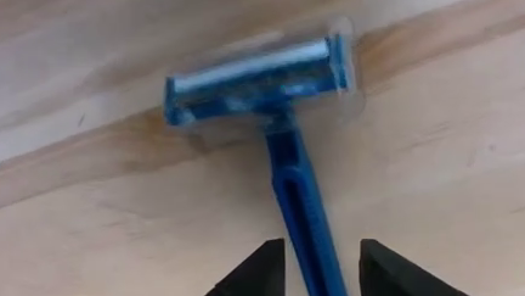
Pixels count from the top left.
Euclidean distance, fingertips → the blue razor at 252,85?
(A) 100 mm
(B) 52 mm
(B)
